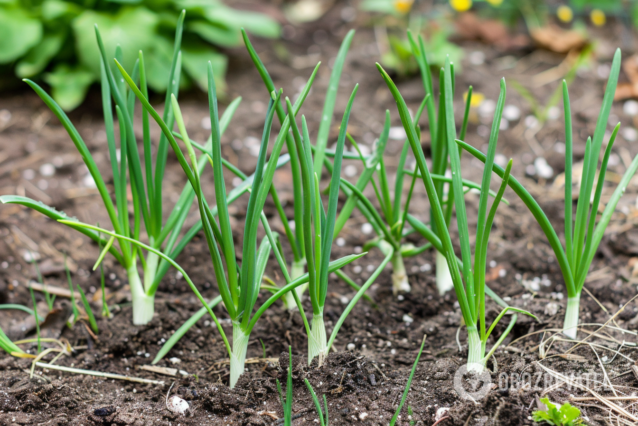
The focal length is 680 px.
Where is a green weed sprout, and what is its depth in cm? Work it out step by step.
Pixel: (220, 235)
Edges: (208, 66), (233, 386)
Span in the image = √((233 - 208)² + (386 - 66)²) = 321 px
Actual span ≈ 24.0 cm
Depth = focal length × actual span / span in the image = 680 × 24.0 / 321 = 50.8 cm
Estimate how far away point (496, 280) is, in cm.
67.6
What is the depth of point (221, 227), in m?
0.503
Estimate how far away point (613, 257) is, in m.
0.699
